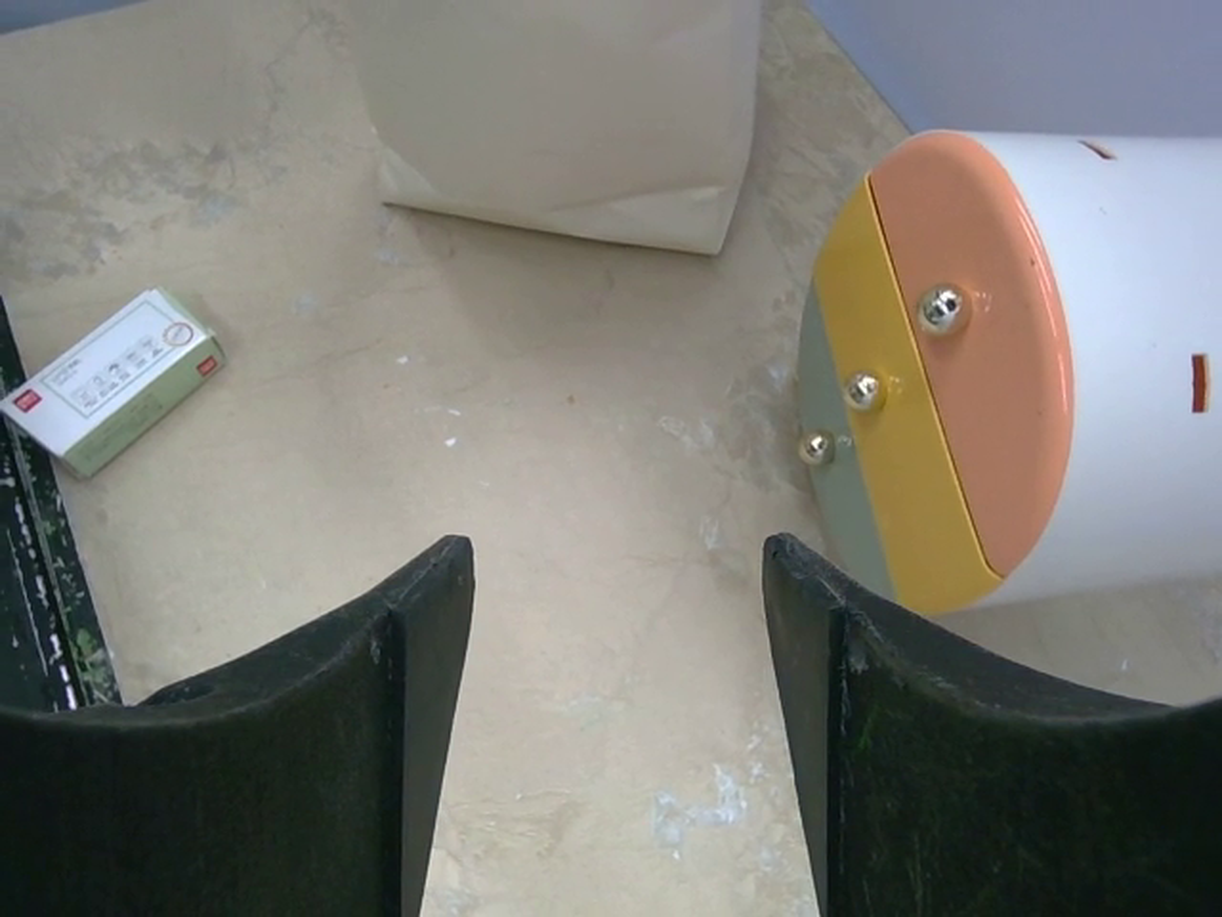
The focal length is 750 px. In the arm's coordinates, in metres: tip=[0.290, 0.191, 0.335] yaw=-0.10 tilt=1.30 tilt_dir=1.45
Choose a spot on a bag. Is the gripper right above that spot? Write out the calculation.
Bag: at (592, 119)
Going straight down, the gripper lands at: (569, 711)
Gap right in the image ≈ 0.000 m
Gap up in the image ≈ 0.333 m
Image right, in the arm's axes = (cos(yaw), sin(yaw)) = (cos(-0.10), sin(-0.10)) = (0.995, -0.100)
Image up, in the arm's axes = (-sin(yaw), cos(yaw)) = (0.100, 0.995)
Move = gap right × image right + gap up × image up = 0.000 × (0.995, -0.100) + 0.333 × (0.100, 0.995) = (0.033, 0.331) m
New position = tip + move = (0.290, 0.191) + (0.033, 0.331) = (0.323, 0.522) m
Length of the move = √(0.033² + 0.331²) = 0.333 m
Lined up (within 0.02 m)? 0.333 ≥ 0.02, so no
